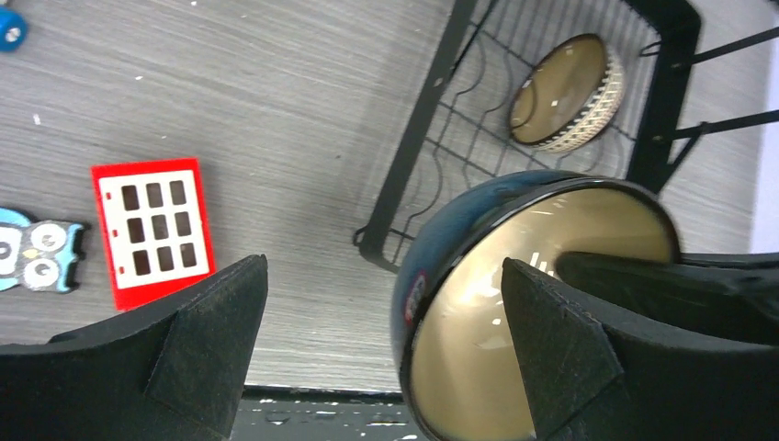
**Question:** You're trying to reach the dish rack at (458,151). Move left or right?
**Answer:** Easy: right.

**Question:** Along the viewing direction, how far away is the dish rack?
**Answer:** Depth: 0.393 m.

